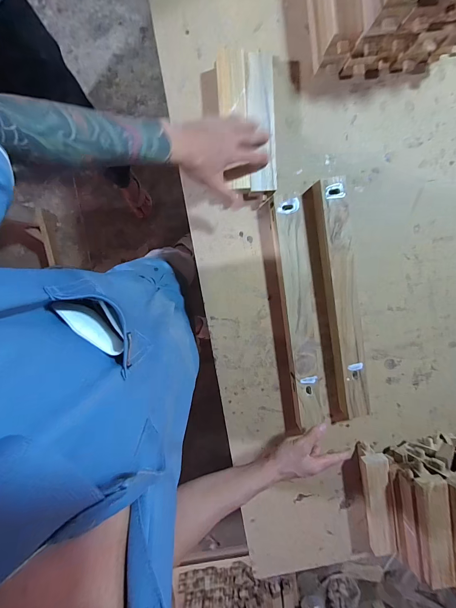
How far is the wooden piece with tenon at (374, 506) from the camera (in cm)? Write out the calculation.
Endpoints: (368, 444), (381, 557)
Real size ≈ 23.8 cm
Size in the image = sqrt((381 - 368)^2 + (557 - 444)^2) = 114 px
Focal length ≈ 290 px
Depth = focal length * real size / size in the image = 290 * 23.8 / 114 = 60.5 cm
